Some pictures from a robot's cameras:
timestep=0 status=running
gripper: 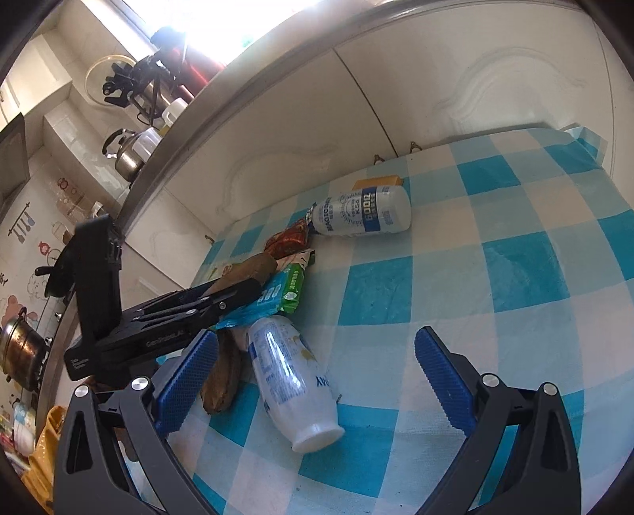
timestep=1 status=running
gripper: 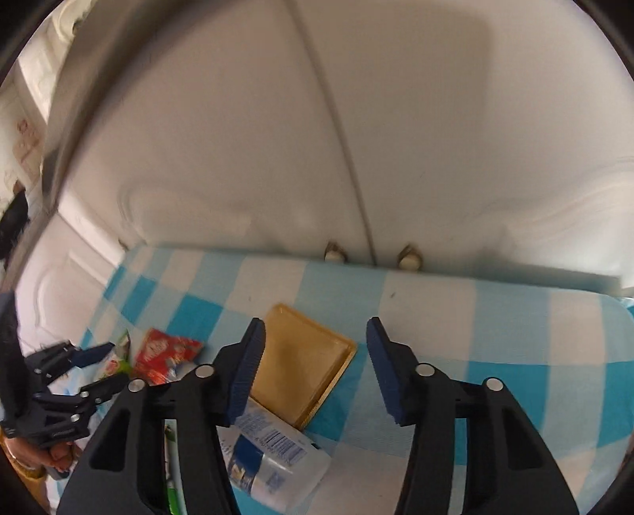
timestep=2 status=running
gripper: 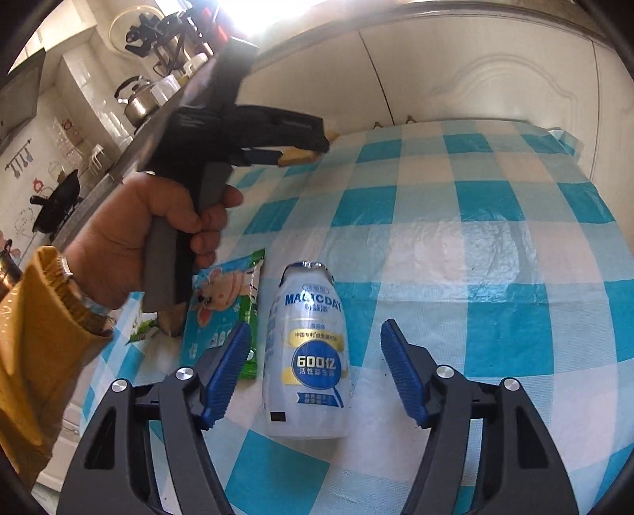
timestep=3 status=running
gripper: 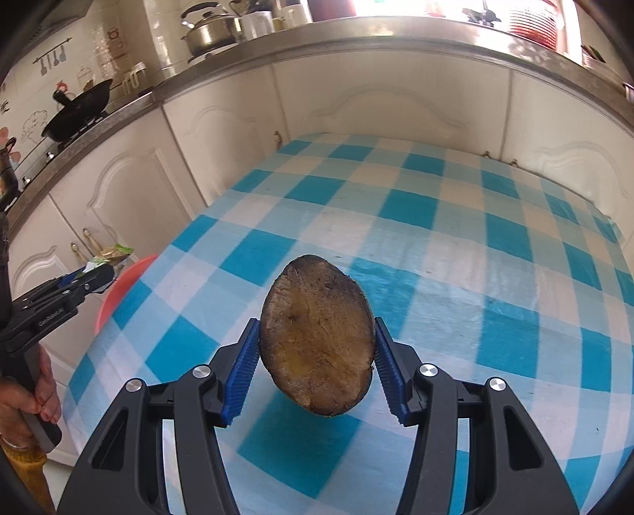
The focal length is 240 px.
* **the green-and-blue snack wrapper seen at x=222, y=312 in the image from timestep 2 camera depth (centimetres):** 17.9
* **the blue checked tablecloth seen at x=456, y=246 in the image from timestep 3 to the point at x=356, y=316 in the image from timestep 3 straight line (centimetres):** 13.8
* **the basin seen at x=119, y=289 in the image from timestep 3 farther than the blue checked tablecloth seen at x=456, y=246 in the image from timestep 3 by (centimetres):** 15.6
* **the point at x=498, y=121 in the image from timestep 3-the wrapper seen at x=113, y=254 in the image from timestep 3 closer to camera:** wrapper seen at x=113, y=254 in the image from timestep 3
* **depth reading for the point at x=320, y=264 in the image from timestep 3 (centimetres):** 12.7
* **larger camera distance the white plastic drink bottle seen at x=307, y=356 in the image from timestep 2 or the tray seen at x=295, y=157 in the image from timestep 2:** tray
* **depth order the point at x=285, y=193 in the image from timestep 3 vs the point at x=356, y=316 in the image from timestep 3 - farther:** point at x=285, y=193 in the image from timestep 3
